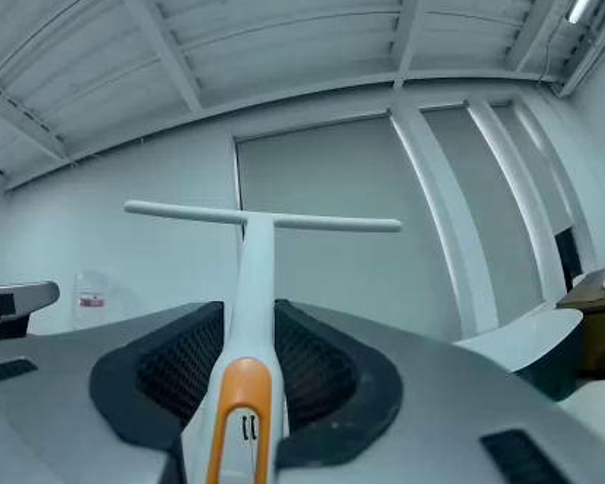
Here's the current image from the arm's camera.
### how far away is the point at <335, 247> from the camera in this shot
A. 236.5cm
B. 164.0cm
B. 164.0cm

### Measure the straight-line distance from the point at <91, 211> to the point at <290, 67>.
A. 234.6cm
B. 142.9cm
A. 234.6cm

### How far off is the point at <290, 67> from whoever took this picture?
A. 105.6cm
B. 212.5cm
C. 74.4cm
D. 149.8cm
D. 149.8cm

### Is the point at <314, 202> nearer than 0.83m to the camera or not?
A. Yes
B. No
B. No

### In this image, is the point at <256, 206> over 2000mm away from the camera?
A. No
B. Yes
A. No

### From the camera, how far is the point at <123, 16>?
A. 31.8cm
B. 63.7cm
B. 63.7cm

